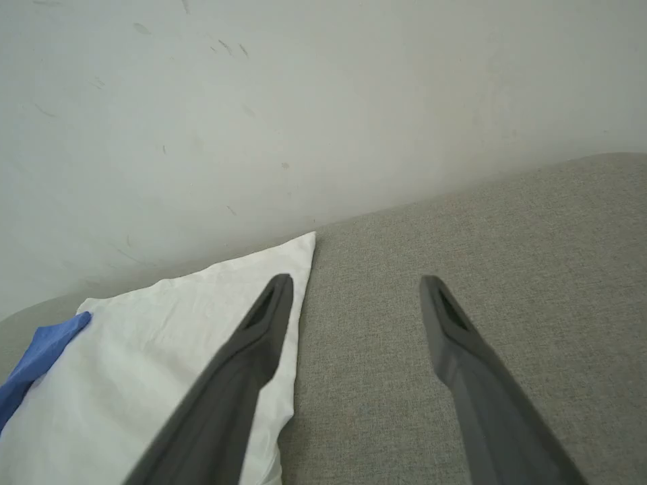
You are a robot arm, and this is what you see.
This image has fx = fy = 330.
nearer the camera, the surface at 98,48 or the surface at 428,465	The surface at 428,465.
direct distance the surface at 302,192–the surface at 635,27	457 mm.
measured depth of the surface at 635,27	324 mm.
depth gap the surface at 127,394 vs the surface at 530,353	116 mm.
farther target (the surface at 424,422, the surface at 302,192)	The surface at 302,192.
